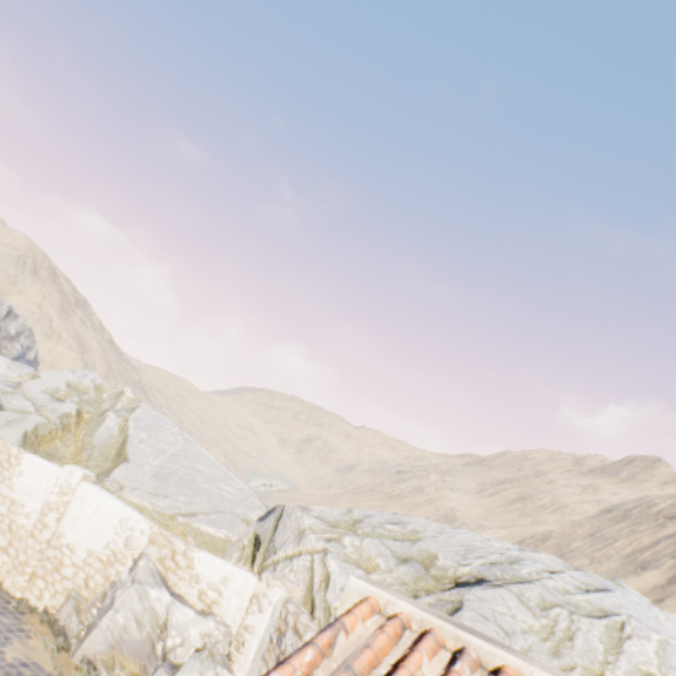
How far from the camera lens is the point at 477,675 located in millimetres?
2554

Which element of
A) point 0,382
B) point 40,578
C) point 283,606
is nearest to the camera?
point 283,606

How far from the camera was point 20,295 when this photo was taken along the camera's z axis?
75.9 m

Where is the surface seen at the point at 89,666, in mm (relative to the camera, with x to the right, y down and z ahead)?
(-4950, 6561, 9716)

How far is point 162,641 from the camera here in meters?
9.65

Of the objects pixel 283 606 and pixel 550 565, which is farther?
pixel 550 565

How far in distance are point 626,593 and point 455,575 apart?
20.6ft

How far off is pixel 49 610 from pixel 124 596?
108 inches

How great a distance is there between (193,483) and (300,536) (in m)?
6.37

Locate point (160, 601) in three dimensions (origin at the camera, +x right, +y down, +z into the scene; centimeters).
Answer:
(-358, 535, 1007)

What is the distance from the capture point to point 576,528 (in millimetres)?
59553

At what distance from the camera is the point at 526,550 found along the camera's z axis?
53.7 ft

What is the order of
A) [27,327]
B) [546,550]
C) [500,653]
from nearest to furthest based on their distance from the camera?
[500,653] → [27,327] → [546,550]

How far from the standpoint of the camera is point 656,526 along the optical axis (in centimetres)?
5276

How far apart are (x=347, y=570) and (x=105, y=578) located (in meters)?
5.46

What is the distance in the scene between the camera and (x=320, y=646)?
235 centimetres

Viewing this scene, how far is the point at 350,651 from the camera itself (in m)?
2.47

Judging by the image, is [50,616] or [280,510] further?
[280,510]

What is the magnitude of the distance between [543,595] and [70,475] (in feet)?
38.1

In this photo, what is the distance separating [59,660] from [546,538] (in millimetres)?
58559

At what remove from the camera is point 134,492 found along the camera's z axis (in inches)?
611

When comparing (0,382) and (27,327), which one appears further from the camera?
(27,327)

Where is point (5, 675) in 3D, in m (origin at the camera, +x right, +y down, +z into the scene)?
(-5.82, 5.93, 8.43)
